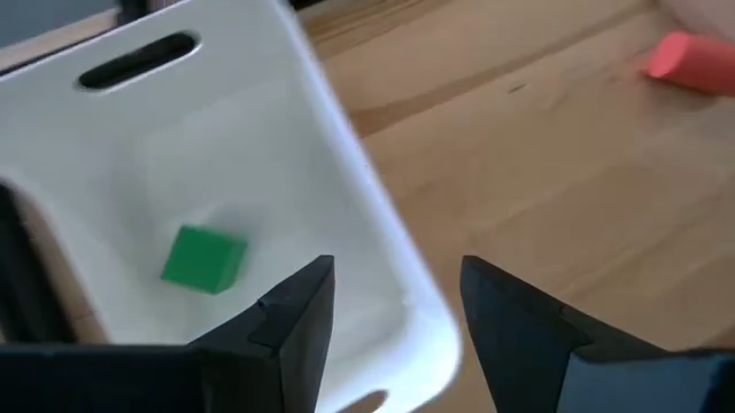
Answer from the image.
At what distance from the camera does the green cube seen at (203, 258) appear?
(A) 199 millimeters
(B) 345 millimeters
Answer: A
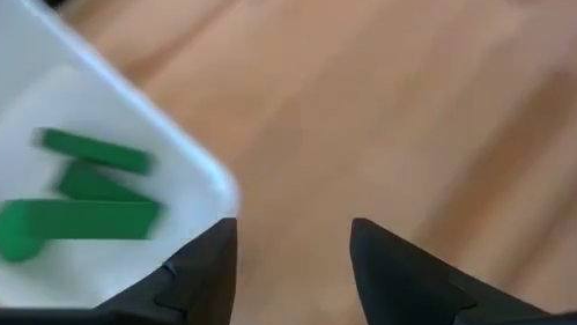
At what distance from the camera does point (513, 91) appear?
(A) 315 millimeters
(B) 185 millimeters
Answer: A
